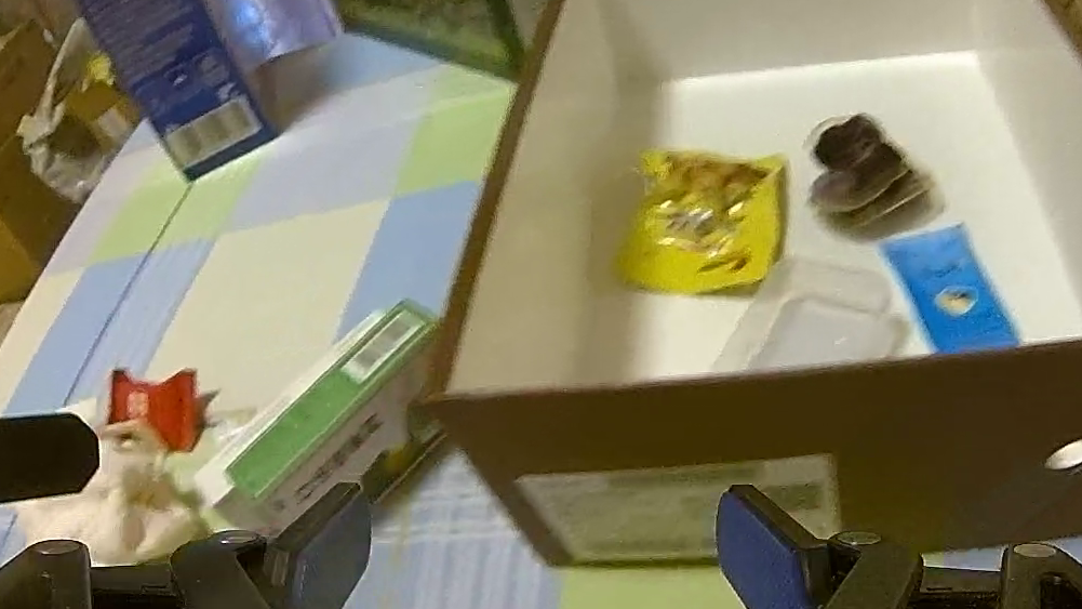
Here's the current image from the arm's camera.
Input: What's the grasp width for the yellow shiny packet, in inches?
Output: My estimate is 3.1 in.
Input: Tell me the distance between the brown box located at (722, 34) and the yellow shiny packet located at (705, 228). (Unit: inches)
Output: Best guess: 6.5 in.
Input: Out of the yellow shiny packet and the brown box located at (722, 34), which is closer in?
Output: Should be the yellow shiny packet.
